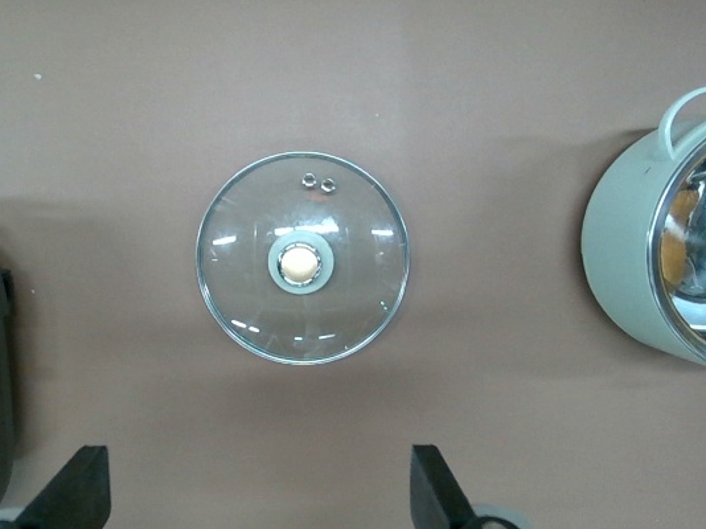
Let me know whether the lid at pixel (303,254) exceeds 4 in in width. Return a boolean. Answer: true
